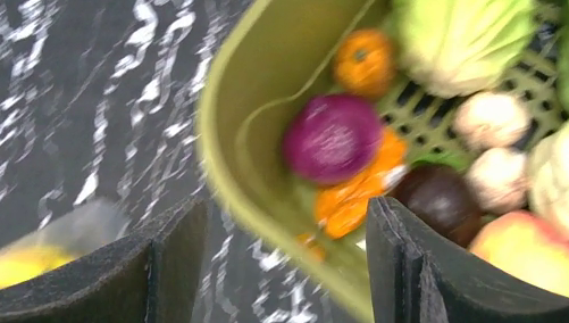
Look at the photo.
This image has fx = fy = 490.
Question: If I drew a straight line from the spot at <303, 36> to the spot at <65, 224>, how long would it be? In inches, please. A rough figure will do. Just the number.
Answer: 12

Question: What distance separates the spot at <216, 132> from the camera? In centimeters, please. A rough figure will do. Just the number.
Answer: 27

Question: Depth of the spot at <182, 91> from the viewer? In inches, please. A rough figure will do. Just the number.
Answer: 19

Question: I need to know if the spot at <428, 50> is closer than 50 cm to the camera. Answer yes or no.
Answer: yes

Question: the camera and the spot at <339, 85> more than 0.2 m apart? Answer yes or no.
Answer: yes

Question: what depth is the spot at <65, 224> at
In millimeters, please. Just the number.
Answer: 472

